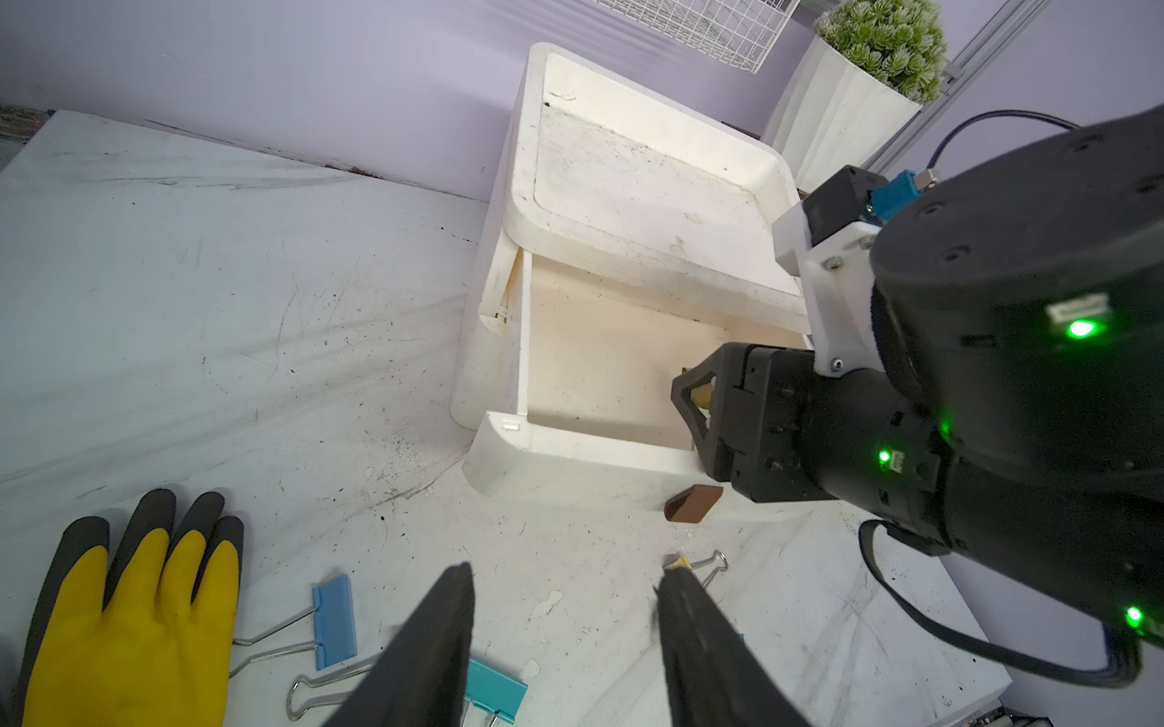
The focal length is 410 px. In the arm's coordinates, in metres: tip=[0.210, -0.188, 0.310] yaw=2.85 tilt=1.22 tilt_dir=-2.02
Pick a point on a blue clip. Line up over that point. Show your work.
Blue clip: at (334, 620)
Spot straight below the gripper: (418, 690)
Offset right in the picture ≈ -0.069 m
Offset up in the picture ≈ 0.037 m
Picture right, in the arm's axes = (cos(yaw), sin(yaw)) = (cos(2.85), sin(2.85)) = (-0.958, 0.287)
Picture up, in the arm's axes = (-sin(yaw), cos(yaw)) = (-0.287, -0.958)
Move = offset right × picture right + offset up × picture up = -0.069 × (-0.958, 0.287) + 0.037 × (-0.287, -0.958) = (0.055, -0.055) m
Target = tip + move = (0.210, -0.188) + (0.055, -0.055) = (0.265, -0.243) m
Distance to move = √(0.055² + (-0.055)²) = 0.078 m
Lined up already (within 0.02 m)? 0.078 ≥ 0.02, so no
